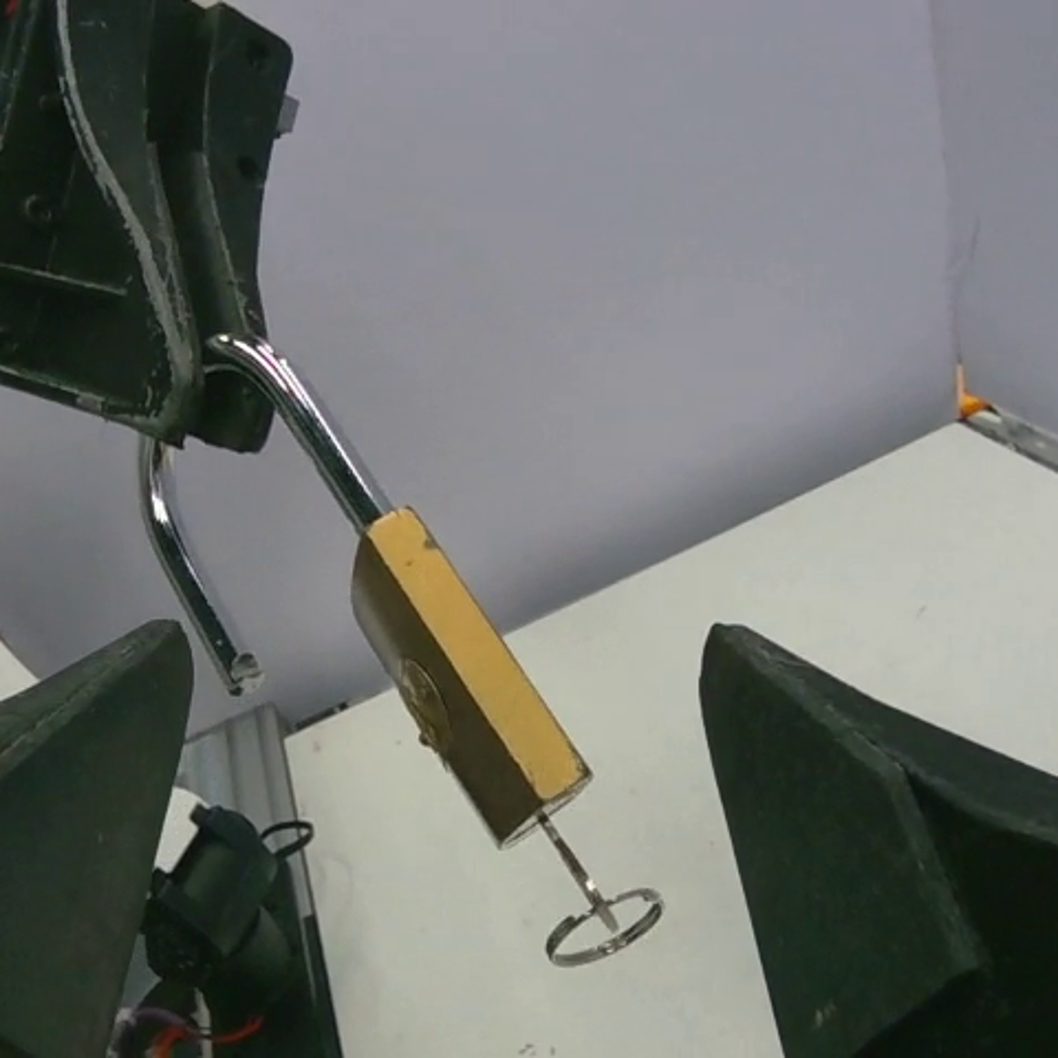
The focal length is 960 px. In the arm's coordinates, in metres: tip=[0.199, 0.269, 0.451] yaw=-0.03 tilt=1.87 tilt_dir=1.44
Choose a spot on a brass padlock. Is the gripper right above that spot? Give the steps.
Brass padlock: at (499, 739)
Where the gripper would land: (443, 645)
Offset right in the image ≈ 0.008 m
Offset up in the image ≈ -0.021 m
Image right, in the arm's axes = (cos(yaw), sin(yaw)) = (cos(-0.03), sin(-0.03)) = (1.000, -0.030)
Image up, in the arm's axes = (-sin(yaw), cos(yaw)) = (0.030, 1.000)
Move = offset right * image right + offset up * image up = 0.008 * (1.000, -0.030) + (-0.021) * (0.030, 1.000) = (0.007, -0.021) m
Target = tip + move = (0.199, 0.269) + (0.007, -0.021) = (0.206, 0.248) m
Distance to move = sqrt(0.007^2 + (-0.021)^2) = 0.022 m
Lined up (within 0.02 m)? 0.022 >= 0.02, so no
